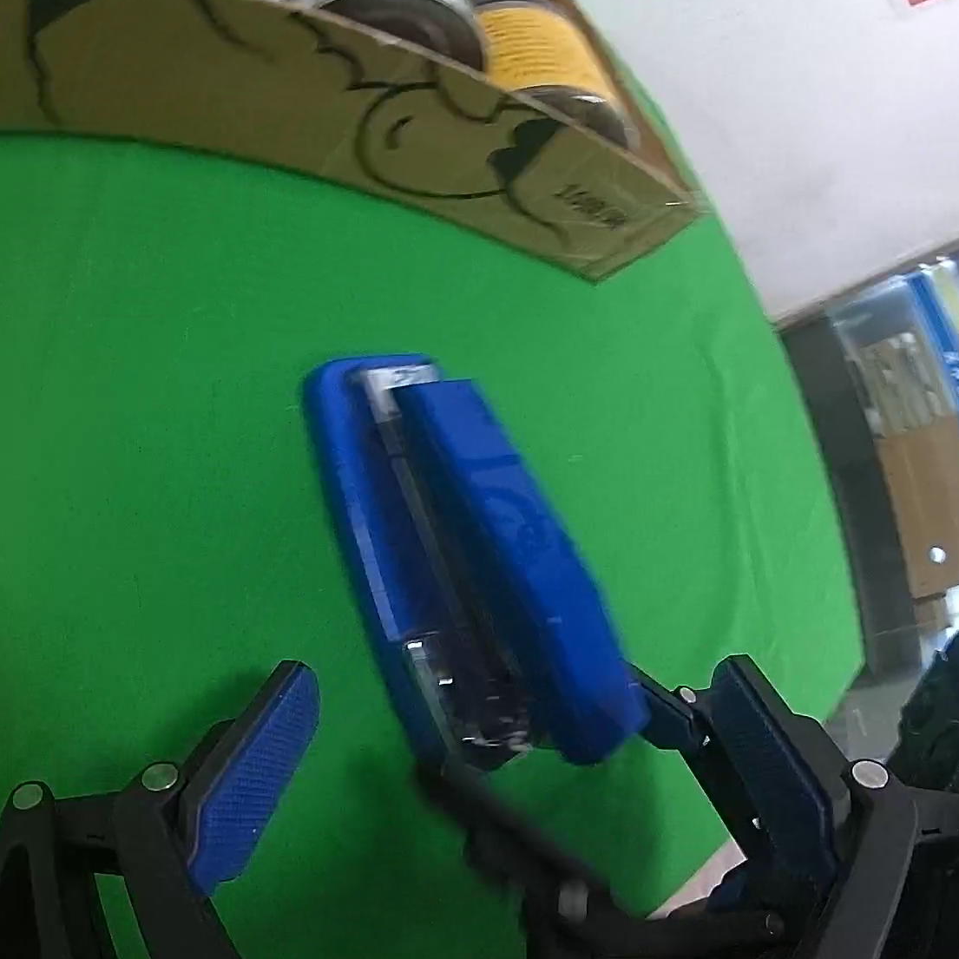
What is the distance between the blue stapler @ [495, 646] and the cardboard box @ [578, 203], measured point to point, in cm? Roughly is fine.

~21 cm

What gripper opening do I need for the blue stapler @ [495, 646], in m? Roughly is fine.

Around 0.06 m across.

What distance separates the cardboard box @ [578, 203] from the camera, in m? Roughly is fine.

About 0.23 m.

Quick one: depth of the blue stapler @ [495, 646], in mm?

Depth: 149 mm.

